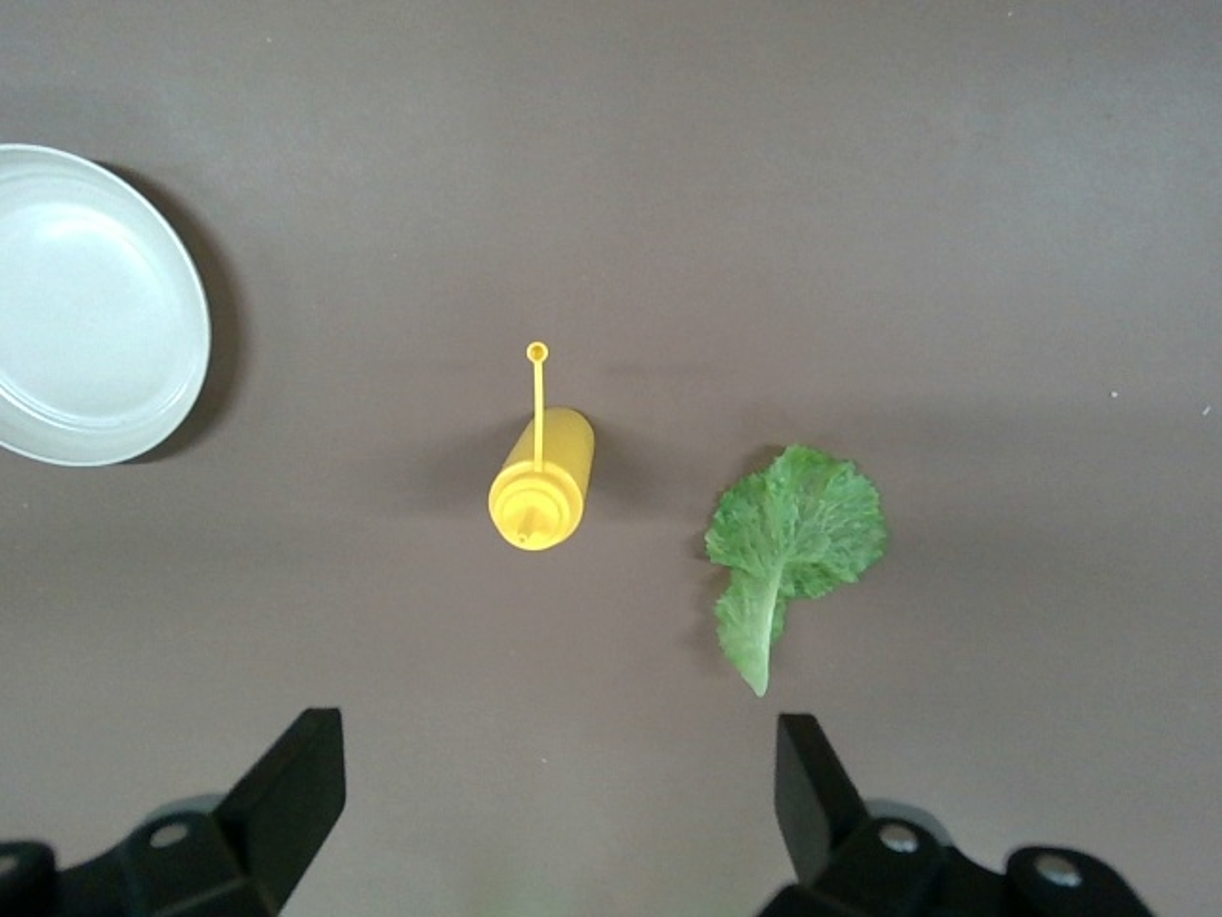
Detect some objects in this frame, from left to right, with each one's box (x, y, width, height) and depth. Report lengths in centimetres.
- white plate: [0, 145, 210, 321], 48.4 cm
- yellow squeeze bottle: [489, 342, 105, 208], 36.1 cm
- green lettuce leaf: [705, 445, 183, 250], 50.3 cm

